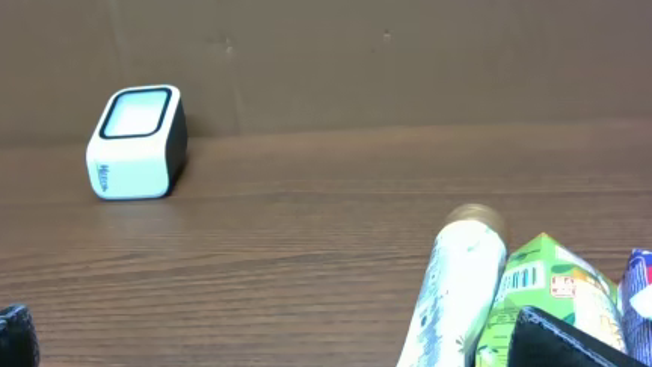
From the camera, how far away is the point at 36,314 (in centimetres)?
37.0

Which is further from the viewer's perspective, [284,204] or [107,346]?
[284,204]

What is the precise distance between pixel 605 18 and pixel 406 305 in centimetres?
41.4

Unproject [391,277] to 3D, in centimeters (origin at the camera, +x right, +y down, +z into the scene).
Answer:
(4.9, 7.1, 38.9)

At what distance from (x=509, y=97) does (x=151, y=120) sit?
42.0 centimetres

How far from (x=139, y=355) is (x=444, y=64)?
45.5 centimetres

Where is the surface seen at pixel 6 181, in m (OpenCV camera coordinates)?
(-0.405, -0.001, 0.579)

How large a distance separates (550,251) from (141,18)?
51.7 centimetres

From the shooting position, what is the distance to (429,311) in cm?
30.0

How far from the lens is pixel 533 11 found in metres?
0.56

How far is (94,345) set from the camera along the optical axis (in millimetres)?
341

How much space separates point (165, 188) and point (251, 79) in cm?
18.9

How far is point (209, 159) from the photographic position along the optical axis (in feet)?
1.94

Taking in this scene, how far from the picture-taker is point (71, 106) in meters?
0.65

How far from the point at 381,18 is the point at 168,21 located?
260mm

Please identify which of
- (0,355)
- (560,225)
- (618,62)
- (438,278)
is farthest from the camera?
(618,62)

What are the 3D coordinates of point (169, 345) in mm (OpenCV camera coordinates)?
(-109, 113, 339)

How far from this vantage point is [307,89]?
61.6 cm

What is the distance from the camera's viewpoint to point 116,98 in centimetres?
55.0

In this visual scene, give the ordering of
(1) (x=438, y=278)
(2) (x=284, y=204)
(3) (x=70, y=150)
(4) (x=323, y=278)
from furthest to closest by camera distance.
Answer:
1. (3) (x=70, y=150)
2. (2) (x=284, y=204)
3. (4) (x=323, y=278)
4. (1) (x=438, y=278)

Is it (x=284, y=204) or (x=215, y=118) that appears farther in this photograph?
(x=215, y=118)

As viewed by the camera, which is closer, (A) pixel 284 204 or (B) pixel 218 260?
(B) pixel 218 260

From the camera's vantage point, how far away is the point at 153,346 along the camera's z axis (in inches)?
13.30
